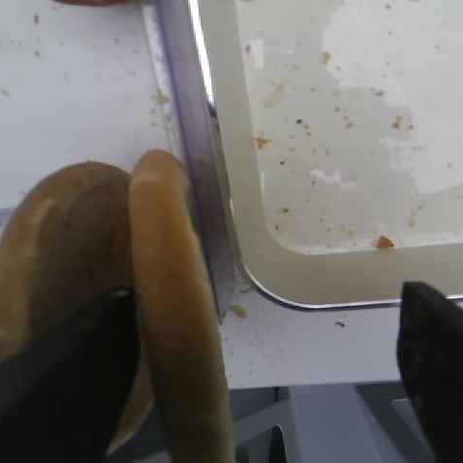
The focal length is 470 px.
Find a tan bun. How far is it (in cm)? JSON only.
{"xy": [175, 293], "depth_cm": 10.0}
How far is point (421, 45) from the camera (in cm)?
16.0
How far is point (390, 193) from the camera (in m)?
0.180
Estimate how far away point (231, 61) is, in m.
0.163
